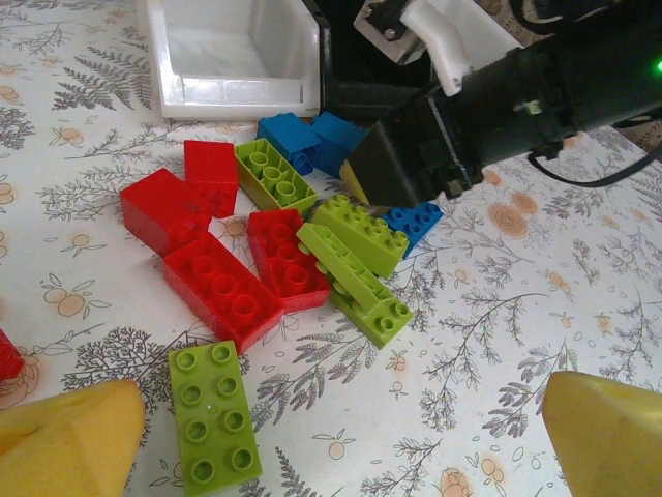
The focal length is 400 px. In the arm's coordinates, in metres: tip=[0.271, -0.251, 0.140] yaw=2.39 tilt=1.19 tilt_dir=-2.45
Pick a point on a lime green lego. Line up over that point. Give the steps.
Lime green lego: pixel (212, 416)
Where the gripper would land: (264, 495)
Error right in the picture ≈ -0.030 m
Error up in the picture ≈ 0.026 m
Picture right, in the arm's axes = (cos(yaw), sin(yaw)) = (cos(2.39), sin(2.39)) = (-0.731, 0.683)
Picture up, in the arm's axes = (-sin(yaw), cos(yaw)) = (-0.683, -0.731)
Move = error right × picture right + error up × picture up = -0.030 × (-0.731, 0.683) + 0.026 × (-0.683, -0.731) = (0.004, -0.039) m
New position = tip + move = (0.271, -0.251) + (0.004, -0.039) = (0.275, -0.290) m
Length of the move = √(0.004² + (-0.039)²) = 0.039 m
Lined up already (within 0.02 m)? 0.039 ≥ 0.02, so no
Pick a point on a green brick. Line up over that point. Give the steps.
Green brick: pixel (378, 245)
Where the gripper would land: (264, 495)
Error right in the picture ≈ 0.053 m
Error up in the picture ≈ 0.136 m
Picture right, in the arm's axes = (cos(yaw), sin(yaw)) = (cos(2.39), sin(2.39)) = (-0.731, 0.683)
Picture up, in the arm's axes = (-sin(yaw), cos(yaw)) = (-0.683, -0.731)
Move = error right × picture right + error up × picture up = 0.053 × (-0.731, 0.683) + 0.136 × (-0.683, -0.731) = (-0.132, -0.063) m
New position = tip + move = (0.271, -0.251) + (-0.132, -0.063) = (0.139, -0.314) m
Length of the move = √((-0.132)² + (-0.063)²) = 0.146 m
Lined up already (within 0.02 m)? 0.146 ≥ 0.02, so no
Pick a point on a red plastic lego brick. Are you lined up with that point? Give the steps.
Red plastic lego brick: pixel (288, 271)
Where the gripper would land: (264, 495)
Error right in the picture ≈ -0.003 m
Error up in the picture ≈ 0.108 m
Picture right, in the arm's axes = (cos(yaw), sin(yaw)) = (cos(2.39), sin(2.39)) = (-0.731, 0.683)
Picture up, in the arm's axes = (-sin(yaw), cos(yaw)) = (-0.683, -0.731)
Move = error right × picture right + error up × picture up = -0.003 × (-0.731, 0.683) + 0.108 × (-0.683, -0.731) = (-0.072, -0.081) m
New position = tip + move = (0.271, -0.251) + (-0.072, -0.081) = (0.199, -0.332) m
Length of the move = √((-0.072)² + (-0.081)²) = 0.108 m
Lined up (within 0.02 m)? 0.108 ≥ 0.02, so no
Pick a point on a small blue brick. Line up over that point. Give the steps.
Small blue brick: pixel (417, 222)
Where the gripper would land: (264, 495)
Error right in the picture ≈ 0.090 m
Error up in the picture ≈ 0.175 m
Picture right, in the arm's axes = (cos(yaw), sin(yaw)) = (cos(2.39), sin(2.39)) = (-0.731, 0.683)
Picture up, in the arm's axes = (-sin(yaw), cos(yaw)) = (-0.683, -0.731)
Move = error right × picture right + error up × picture up = 0.090 × (-0.731, 0.683) + 0.175 × (-0.683, -0.731) = (-0.185, -0.066) m
New position = tip + move = (0.271, -0.251) + (-0.185, -0.066) = (0.086, -0.317) m
Length of the move = √((-0.185)² + (-0.066)²) = 0.196 m
Lined up already (within 0.02 m)? 0.196 ≥ 0.02, so no
